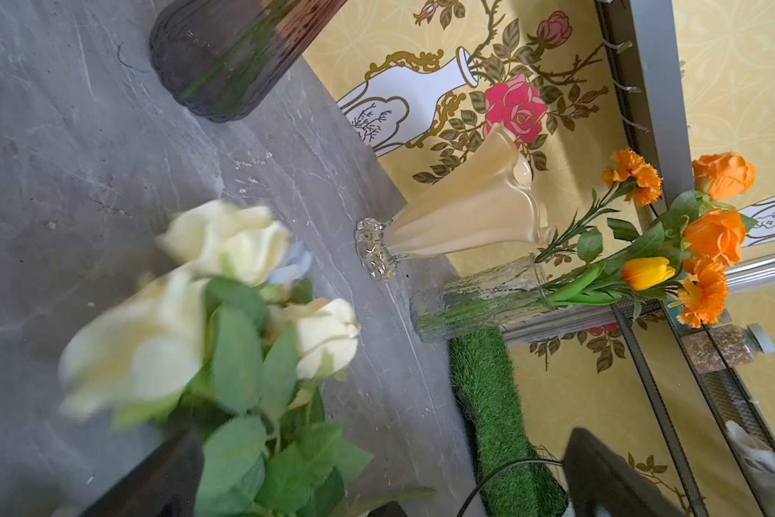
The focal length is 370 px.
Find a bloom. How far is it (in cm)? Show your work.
Location: (725, 175)
Endpoints: (722, 154), (727, 198)
Size in the image = √((727 - 722)² + (198 - 154)²) = 44 px
Actual size ≈ 5.6 cm
Distance from the camera = focal length × actual size / size in the image = 370 × 5.6 / 44 = 47.1 cm
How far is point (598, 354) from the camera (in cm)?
86.3
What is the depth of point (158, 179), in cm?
29.3
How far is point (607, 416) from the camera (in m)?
0.781
